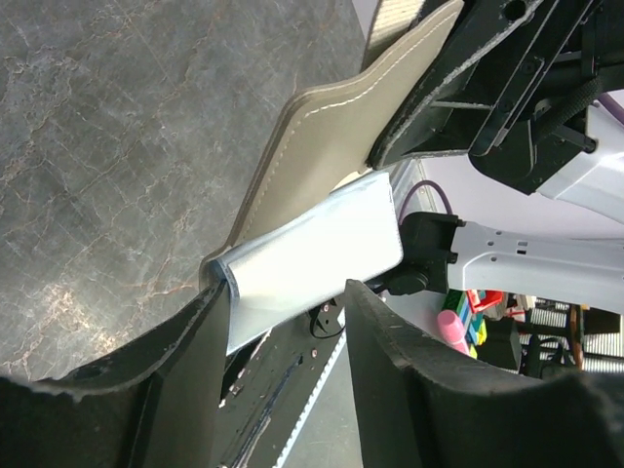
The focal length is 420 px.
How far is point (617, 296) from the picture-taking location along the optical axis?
1.280 feet

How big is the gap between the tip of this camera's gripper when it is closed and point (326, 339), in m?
0.39

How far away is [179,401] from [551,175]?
313 millimetres

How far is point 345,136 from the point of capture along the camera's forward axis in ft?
0.42

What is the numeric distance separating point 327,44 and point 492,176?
1.077 ft

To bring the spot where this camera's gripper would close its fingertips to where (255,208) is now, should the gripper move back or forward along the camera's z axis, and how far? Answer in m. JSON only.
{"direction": "back", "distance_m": 0.024}

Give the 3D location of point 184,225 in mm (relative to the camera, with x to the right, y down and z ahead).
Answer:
(-111, -7, 361)

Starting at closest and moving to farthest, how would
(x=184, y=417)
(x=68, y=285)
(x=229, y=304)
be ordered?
(x=184, y=417)
(x=229, y=304)
(x=68, y=285)

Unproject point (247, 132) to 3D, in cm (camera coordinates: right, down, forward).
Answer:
(-6.6, -10.3, 42.4)

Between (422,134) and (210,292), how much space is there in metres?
0.12

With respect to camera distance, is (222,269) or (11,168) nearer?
(222,269)

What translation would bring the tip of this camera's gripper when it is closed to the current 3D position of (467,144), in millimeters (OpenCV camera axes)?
(84, -62, 60)

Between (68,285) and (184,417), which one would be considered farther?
(68,285)

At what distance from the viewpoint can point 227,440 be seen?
1.293 ft

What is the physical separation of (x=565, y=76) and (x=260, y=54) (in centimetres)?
29.0

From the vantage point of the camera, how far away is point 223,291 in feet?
0.42

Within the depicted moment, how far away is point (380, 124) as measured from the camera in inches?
5.86

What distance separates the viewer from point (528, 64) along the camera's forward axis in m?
0.19

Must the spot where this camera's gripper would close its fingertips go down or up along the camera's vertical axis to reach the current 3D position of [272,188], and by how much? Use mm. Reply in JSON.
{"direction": "up", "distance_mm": 32}

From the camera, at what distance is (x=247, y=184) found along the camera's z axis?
42.4 centimetres

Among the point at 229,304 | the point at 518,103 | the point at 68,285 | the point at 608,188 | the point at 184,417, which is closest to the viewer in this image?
the point at 184,417

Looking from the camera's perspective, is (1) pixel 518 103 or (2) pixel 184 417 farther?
(1) pixel 518 103

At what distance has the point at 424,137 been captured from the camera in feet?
0.62

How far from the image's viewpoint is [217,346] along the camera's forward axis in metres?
0.11

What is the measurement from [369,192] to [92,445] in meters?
0.15

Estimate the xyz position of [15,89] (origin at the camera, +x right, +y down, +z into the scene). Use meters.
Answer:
(-0.189, -0.092, 0.257)

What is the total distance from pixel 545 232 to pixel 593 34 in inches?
23.03
